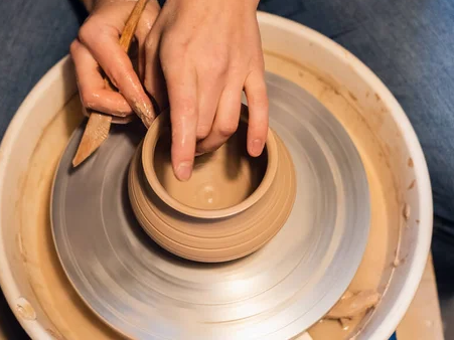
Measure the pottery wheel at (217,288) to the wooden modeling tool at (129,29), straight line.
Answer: Just about 23.5 cm.
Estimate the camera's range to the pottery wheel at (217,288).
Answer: The pottery wheel at (217,288) sits about 71.6 cm away.
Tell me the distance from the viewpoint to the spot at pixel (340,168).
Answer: The depth is 77.4 cm.
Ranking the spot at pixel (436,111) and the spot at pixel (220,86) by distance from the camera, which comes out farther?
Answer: The spot at pixel (436,111) sits farther back.
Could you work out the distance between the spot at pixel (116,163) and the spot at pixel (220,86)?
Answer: roughly 14.8 cm
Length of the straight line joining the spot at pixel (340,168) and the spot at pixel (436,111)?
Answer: Roughly 11.4 cm in a straight line.
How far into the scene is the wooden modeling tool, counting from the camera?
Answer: Its depth is about 72.5 cm.
